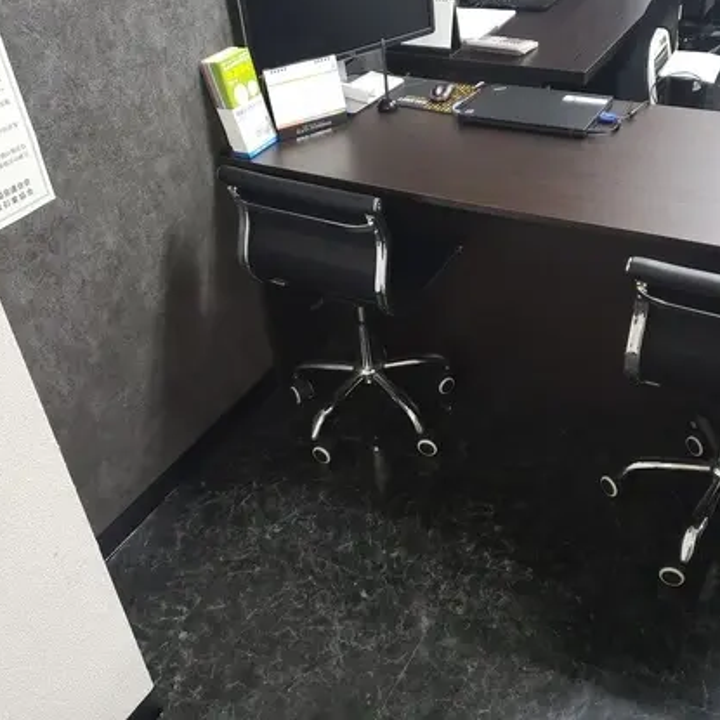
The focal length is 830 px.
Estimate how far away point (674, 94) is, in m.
2.255
